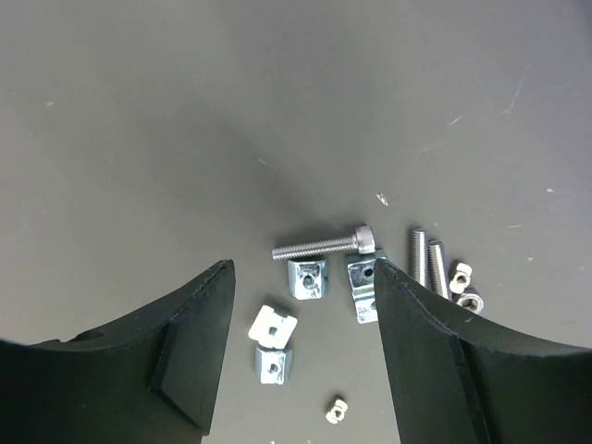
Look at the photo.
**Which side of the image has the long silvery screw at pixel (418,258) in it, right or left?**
right

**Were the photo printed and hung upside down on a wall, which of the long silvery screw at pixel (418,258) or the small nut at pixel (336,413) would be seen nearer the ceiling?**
the small nut

